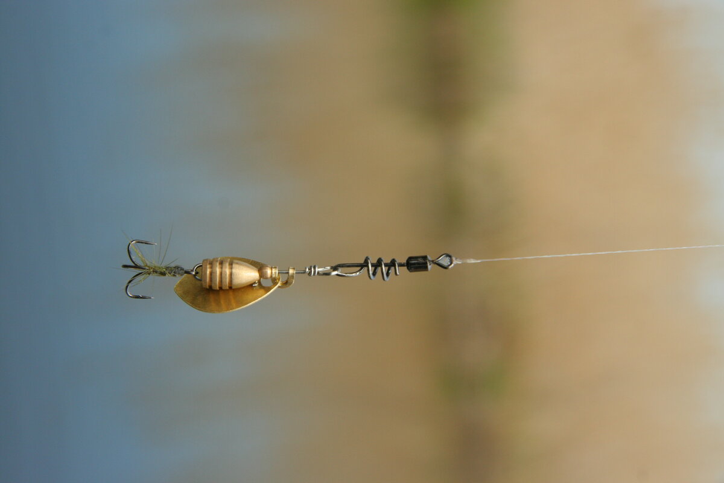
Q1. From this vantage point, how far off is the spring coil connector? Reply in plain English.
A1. The camera sees the spring coil connector at a depth of 18.5 cm.

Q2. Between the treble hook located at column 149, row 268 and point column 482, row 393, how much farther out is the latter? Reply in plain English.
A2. Compared with the treble hook located at column 149, row 268, point column 482, row 393 is farther from the lens by 3.2 cm.

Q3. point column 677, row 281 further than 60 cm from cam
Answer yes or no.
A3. no

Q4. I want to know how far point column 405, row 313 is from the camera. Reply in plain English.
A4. The photo places point column 405, row 313 at a depth of 22.6 cm.

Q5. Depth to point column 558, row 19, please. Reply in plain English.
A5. The z-distance from the camera to point column 558, row 19 is 23.4 cm.

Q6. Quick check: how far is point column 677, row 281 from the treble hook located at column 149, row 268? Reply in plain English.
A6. The actual distance between point column 677, row 281 and the treble hook located at column 149, row 268 is close to 13.1 cm.

